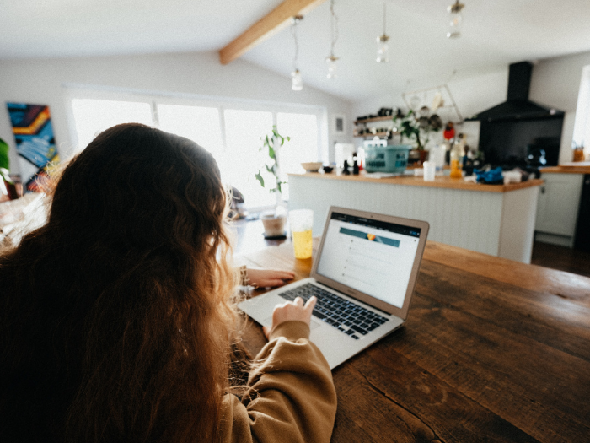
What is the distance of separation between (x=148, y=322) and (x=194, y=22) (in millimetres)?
4185

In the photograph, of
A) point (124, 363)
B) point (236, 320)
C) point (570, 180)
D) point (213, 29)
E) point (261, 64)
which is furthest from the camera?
point (261, 64)

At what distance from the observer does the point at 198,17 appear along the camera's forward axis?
3436 millimetres

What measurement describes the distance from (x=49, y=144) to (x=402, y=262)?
4.71 meters

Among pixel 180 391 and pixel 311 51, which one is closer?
pixel 180 391

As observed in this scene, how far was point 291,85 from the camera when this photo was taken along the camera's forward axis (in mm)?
5689

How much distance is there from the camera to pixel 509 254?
6.17ft

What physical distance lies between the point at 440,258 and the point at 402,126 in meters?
3.79

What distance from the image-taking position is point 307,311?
0.63 meters

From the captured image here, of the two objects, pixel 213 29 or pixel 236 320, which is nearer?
pixel 236 320

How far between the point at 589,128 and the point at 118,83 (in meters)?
6.33

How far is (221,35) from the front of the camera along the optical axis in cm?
416

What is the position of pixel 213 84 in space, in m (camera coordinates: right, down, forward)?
(-1.31, -2.28, 4.90)

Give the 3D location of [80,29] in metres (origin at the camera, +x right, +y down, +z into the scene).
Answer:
(-2.14, -1.95, 3.12)

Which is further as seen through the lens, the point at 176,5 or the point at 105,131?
the point at 176,5

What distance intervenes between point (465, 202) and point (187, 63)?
4565mm

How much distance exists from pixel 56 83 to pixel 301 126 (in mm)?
3872

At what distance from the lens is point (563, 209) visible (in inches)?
118

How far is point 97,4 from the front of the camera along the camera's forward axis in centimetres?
269

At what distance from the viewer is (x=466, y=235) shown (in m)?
1.94

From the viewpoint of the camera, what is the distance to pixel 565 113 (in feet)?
10.9

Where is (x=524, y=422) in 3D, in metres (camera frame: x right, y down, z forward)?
(0.33, 0.29, 0.39)

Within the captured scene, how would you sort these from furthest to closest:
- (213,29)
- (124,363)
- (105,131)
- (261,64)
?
(261,64)
(213,29)
(105,131)
(124,363)
